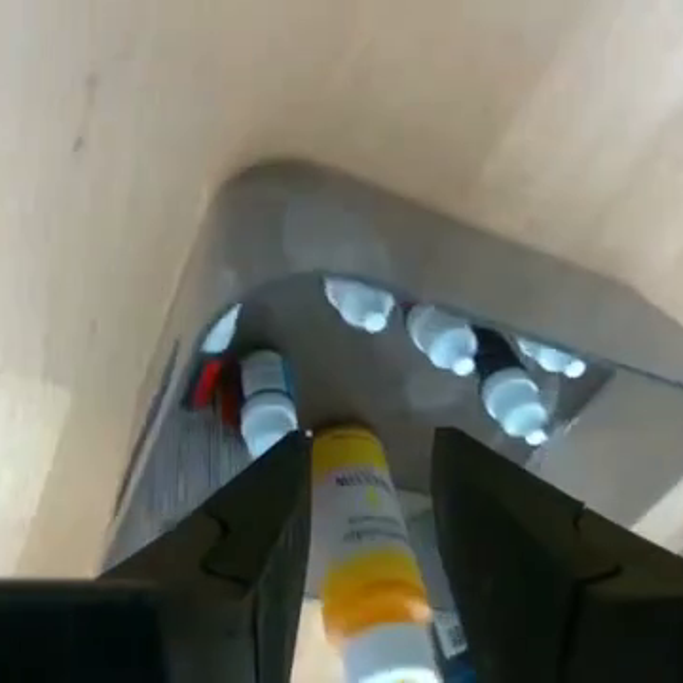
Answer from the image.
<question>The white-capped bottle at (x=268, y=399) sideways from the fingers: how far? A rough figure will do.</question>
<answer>0.03 meters to the left.</answer>
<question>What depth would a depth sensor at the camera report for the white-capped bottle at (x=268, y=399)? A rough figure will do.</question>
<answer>Maybe 0.19 meters.</answer>
